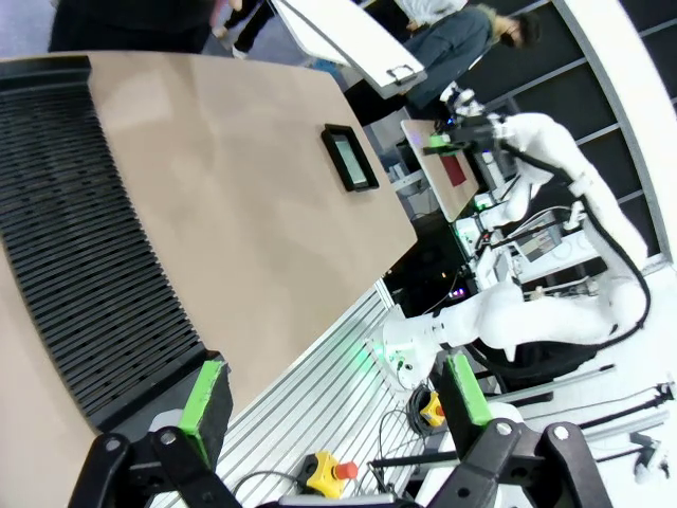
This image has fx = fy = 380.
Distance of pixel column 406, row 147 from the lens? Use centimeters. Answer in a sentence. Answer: Relative to the camera, pixel column 406, row 147 sits at a depth of 231.3 cm.
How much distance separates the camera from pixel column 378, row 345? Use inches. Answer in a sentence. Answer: The distance from the camera to pixel column 378, row 345 is 40.5 in.
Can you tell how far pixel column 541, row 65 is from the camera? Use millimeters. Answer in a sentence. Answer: Pixel column 541, row 65 is at a depth of 3741 mm.
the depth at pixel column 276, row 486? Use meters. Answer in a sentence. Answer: Along the camera's viewing axis, pixel column 276, row 486 is 0.639 m out.
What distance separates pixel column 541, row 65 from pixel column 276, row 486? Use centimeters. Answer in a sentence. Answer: In the real scene, pixel column 541, row 65 and pixel column 276, row 486 are separated by 488.6 cm, point to point.
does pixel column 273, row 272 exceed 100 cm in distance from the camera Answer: no
